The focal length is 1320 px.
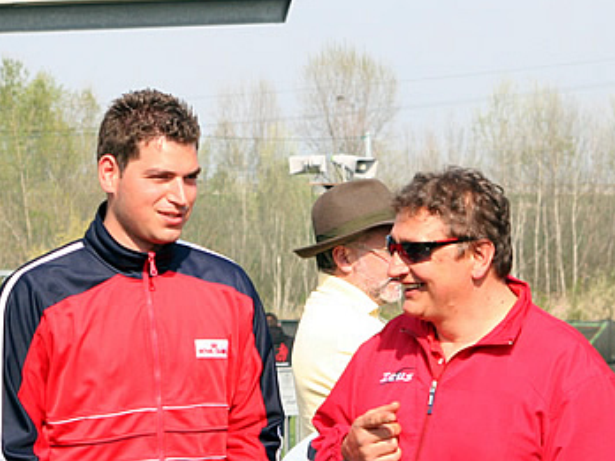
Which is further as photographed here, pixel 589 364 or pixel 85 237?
pixel 85 237

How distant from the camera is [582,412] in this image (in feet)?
9.90

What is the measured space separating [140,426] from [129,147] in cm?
76

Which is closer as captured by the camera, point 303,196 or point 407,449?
point 407,449

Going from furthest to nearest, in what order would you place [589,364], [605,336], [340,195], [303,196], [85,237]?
1. [303,196]
2. [605,336]
3. [340,195]
4. [85,237]
5. [589,364]

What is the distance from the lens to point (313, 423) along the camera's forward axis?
143 inches

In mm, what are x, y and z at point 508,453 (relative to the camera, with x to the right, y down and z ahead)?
(463, 514, 3030)

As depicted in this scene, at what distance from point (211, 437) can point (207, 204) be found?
4182 centimetres

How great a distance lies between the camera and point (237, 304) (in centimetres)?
375

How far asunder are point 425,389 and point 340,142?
160ft

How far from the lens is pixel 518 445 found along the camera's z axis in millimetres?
3030

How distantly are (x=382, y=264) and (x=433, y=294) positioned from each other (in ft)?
3.76

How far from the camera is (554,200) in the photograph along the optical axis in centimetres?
5068

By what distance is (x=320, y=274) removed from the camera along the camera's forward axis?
14.8 feet

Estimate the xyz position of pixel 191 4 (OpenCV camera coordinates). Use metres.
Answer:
(-0.69, -1.35, 7.85)

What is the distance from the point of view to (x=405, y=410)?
3190 mm

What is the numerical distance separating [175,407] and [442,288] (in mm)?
844

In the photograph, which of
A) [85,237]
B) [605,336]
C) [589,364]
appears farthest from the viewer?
[605,336]

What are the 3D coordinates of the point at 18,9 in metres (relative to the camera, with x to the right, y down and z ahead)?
(-1.91, -1.46, 8.69)

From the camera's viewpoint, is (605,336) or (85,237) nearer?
(85,237)

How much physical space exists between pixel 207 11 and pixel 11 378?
4.62m

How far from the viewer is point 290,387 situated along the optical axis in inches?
485

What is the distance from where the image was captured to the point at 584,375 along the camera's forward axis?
121 inches
